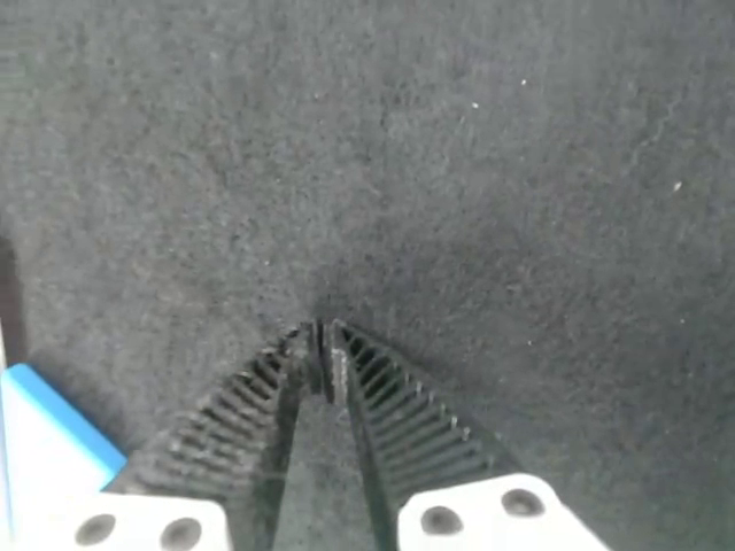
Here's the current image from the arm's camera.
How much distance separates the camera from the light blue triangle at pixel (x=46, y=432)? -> About 12.0 centimetres.
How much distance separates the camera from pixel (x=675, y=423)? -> About 12.4 centimetres.
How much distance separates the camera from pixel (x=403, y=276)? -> About 11.9 centimetres.
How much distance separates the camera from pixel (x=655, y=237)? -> About 11.7 centimetres.
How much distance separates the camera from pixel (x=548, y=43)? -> About 11.1 centimetres.
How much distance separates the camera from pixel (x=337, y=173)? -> About 11.6 centimetres.
